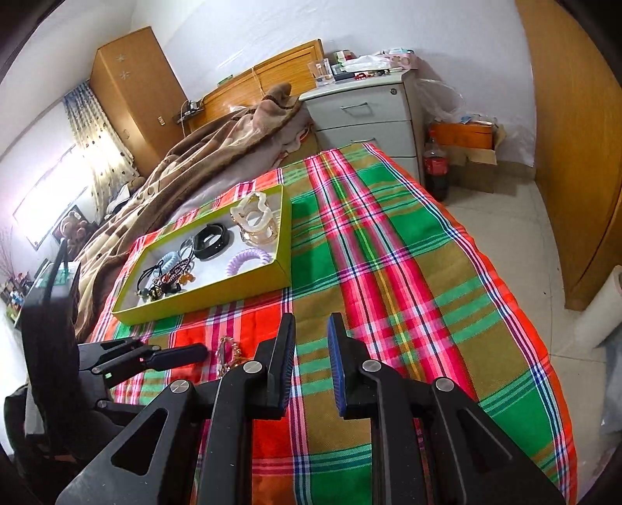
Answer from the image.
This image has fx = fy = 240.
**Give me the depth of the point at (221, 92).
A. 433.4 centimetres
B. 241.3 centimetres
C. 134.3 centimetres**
C

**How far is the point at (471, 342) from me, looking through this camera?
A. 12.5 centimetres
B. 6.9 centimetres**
A

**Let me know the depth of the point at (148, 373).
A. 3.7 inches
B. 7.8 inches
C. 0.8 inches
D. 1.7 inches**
B

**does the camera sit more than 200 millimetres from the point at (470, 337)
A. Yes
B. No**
B

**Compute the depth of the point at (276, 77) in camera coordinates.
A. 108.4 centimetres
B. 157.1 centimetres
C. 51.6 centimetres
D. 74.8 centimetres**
A

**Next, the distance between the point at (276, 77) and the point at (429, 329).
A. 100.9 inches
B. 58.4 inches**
B

